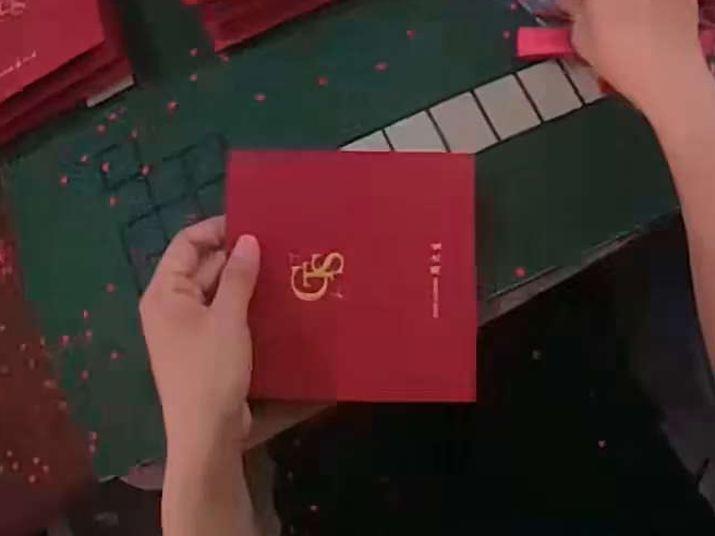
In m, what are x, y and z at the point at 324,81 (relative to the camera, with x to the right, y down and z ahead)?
(-0.024, -0.120, 0.424)

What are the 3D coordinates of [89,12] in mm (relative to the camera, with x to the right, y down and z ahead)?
(-184, -165, 397)

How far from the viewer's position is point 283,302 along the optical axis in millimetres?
374

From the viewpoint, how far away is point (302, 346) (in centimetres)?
37.1

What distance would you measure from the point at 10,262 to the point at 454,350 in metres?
0.309

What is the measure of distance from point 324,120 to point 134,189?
13.3 cm

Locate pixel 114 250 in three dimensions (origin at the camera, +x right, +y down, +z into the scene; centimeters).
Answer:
(-15.7, -1.1, 41.2)

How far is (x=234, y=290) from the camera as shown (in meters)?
0.354

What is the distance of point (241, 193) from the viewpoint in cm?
37.8

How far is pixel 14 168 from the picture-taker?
1.443 ft

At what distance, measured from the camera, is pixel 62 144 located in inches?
17.18

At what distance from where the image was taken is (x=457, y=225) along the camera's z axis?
376 mm

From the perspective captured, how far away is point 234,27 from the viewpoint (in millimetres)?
427

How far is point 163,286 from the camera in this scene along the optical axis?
34.3 centimetres
